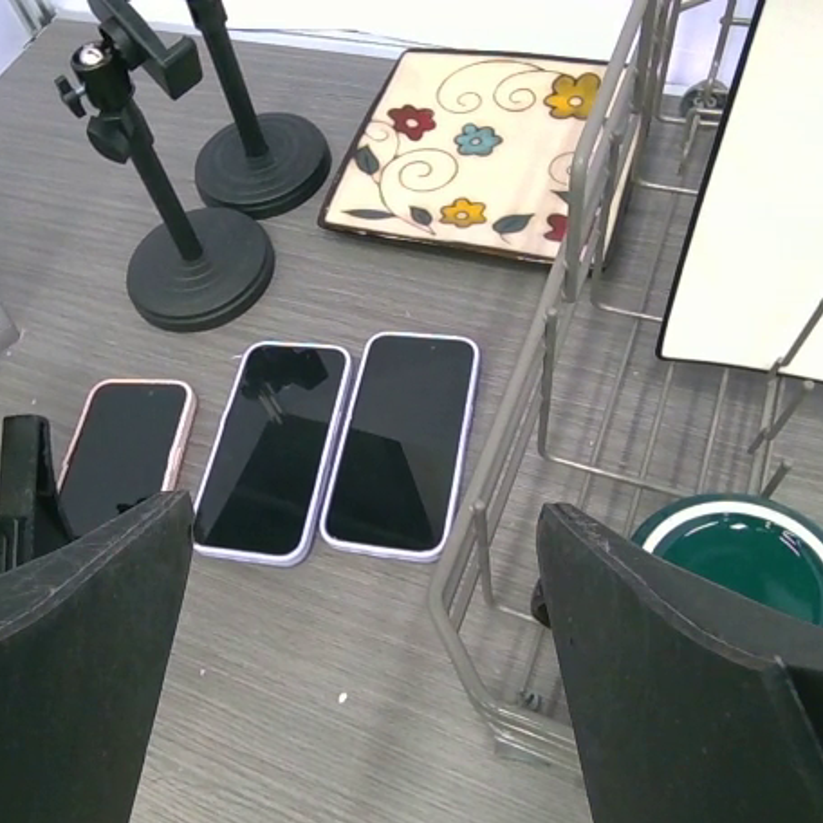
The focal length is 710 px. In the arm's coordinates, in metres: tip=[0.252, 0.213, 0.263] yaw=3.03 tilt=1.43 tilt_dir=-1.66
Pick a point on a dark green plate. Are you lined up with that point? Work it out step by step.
Dark green plate: pixel (751, 545)
Where the gripper would land if lowered straight down: (452, 719)
Error right in the picture ≈ 0.120 m
Error up in the picture ≈ 0.036 m
Picture right, in the arm's axes = (cos(yaw), sin(yaw)) = (cos(3.03), sin(3.03)) = (-0.994, 0.111)
Picture up, in the arm's axes = (-sin(yaw), cos(yaw)) = (-0.111, -0.994)
Move = error right × picture right + error up × picture up = 0.120 × (-0.994, 0.111) + 0.036 × (-0.111, -0.994) = (-0.123, -0.022) m
Goal = tip + move = (0.252, 0.213) + (-0.123, -0.022) = (0.129, 0.191) m
Length of the move = √((-0.123)² + (-0.022)²) = 0.125 m
Lined up (within 0.02 m)? 0.125 ≥ 0.02, so no
